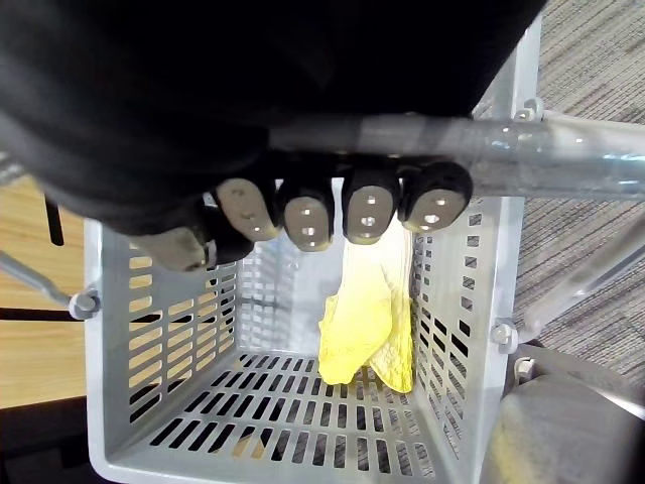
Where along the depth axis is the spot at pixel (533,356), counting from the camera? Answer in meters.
Approx. 0.128 meters
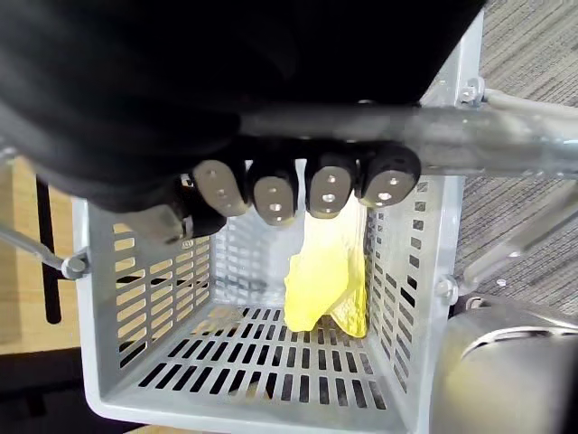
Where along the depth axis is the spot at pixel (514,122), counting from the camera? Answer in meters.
Approx. 0.074 meters
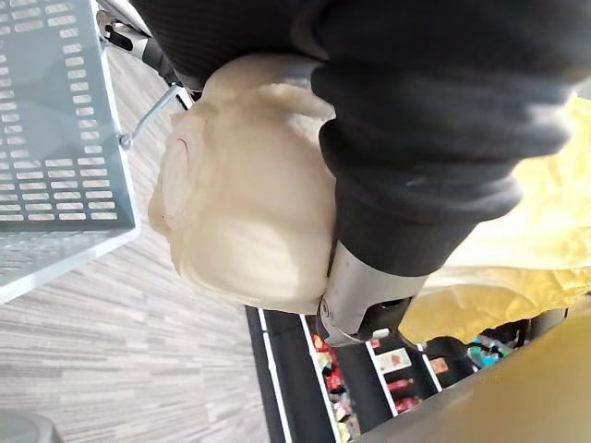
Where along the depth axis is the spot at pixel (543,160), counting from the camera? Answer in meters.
Approx. 0.147 meters
